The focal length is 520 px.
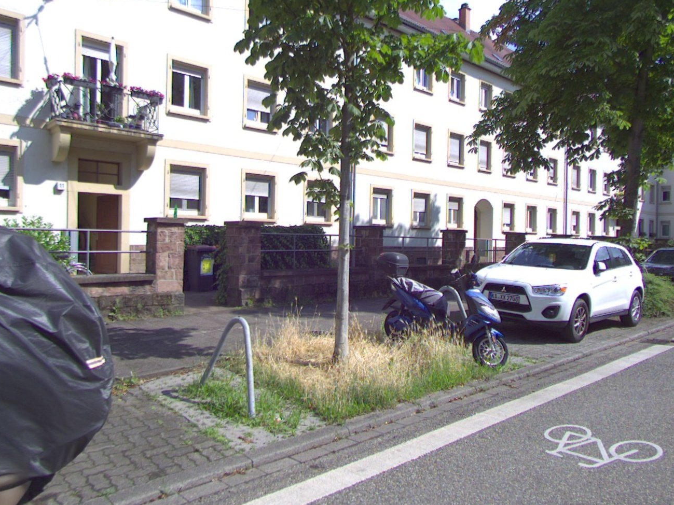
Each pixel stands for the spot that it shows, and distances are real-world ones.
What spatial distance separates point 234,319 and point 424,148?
17.4 metres

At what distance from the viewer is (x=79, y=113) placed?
494 inches

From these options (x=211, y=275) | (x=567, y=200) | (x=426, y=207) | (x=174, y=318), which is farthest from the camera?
(x=567, y=200)

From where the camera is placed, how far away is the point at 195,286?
38.7ft

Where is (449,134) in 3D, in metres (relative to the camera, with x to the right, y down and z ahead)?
(5.28, -5.39, 24.81)

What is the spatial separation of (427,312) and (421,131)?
17.7 metres

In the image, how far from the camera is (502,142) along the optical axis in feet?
43.8

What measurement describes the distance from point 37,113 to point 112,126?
1.81 m

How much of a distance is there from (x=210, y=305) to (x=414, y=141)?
1575 centimetres

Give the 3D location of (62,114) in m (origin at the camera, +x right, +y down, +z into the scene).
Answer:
(-6.70, -3.24, 11.95)

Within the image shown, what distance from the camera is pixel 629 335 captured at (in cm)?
935

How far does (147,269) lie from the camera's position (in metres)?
8.58

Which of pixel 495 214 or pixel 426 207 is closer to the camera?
pixel 426 207

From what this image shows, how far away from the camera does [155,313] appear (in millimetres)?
8259

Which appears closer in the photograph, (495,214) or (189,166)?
(189,166)

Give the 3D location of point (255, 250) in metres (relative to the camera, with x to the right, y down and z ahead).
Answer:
(-1.58, -0.04, 9.81)

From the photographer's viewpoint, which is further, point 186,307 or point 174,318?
point 186,307

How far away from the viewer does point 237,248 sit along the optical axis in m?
9.62

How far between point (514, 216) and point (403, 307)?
24.2 metres

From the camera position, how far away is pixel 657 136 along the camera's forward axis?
49.8 ft

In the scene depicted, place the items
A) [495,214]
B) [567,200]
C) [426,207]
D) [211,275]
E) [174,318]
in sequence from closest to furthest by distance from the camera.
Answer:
[174,318] < [211,275] < [426,207] < [495,214] < [567,200]

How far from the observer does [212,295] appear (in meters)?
10.9

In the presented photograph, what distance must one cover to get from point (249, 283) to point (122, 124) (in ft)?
23.2
